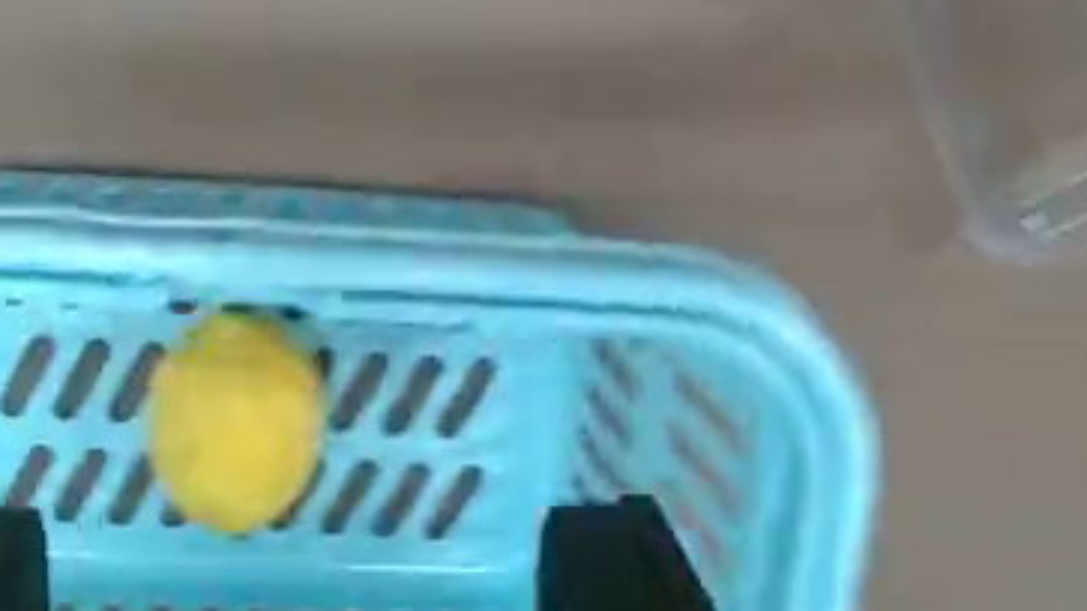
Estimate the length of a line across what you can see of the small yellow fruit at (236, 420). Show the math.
Actual size ≈ 6.5 cm
Opposite edges: (145, 420), (324, 420)
Size in the image = 324 - 145 = 179 px
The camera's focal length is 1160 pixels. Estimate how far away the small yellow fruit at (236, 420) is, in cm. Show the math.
Depth = focal length × actual size / size in the image = 1160 × 6.5 / 179 = 42.1 cm
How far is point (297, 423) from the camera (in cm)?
41.5
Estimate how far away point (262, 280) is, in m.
0.269
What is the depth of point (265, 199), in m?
0.423
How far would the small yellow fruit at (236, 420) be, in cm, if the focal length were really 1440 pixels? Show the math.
Depth = focal length × actual size / size in the image = 1440 × 6.5 / 179 = 52.3 cm
